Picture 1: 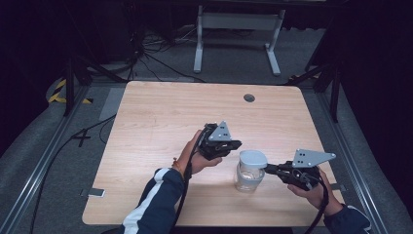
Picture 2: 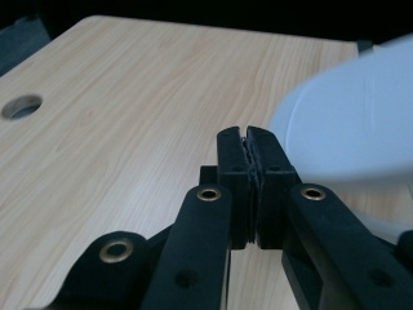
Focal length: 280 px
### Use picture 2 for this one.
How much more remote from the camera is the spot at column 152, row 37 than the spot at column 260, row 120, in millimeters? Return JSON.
{"result_mm": 143}

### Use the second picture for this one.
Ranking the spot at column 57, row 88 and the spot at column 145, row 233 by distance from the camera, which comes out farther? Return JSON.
{"result": "spot at column 57, row 88"}

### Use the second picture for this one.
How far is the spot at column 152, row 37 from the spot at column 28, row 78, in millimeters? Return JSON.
{"result_mm": 188}

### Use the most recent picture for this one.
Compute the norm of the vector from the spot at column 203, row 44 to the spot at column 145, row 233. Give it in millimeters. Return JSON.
{"result_mm": 302}

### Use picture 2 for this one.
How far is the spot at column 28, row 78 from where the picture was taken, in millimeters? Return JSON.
{"result_mm": 409}

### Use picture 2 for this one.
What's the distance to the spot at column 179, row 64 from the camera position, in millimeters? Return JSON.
{"result_mm": 398}

